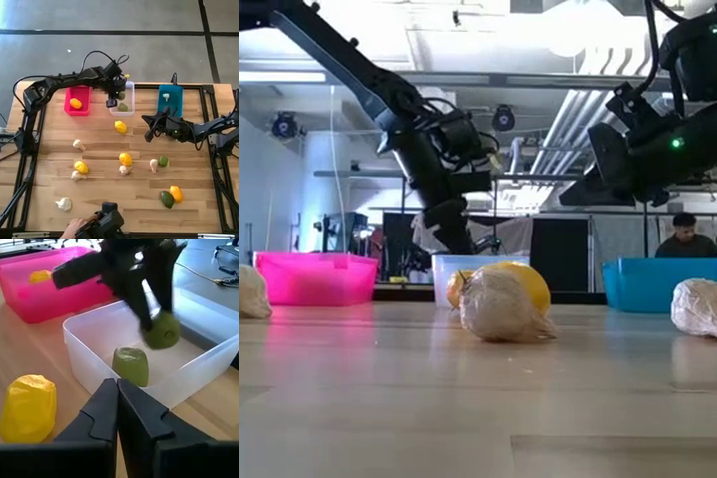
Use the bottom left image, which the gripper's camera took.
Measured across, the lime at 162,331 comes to 4.4 centimeters.
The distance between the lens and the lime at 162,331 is 28.2 centimeters.
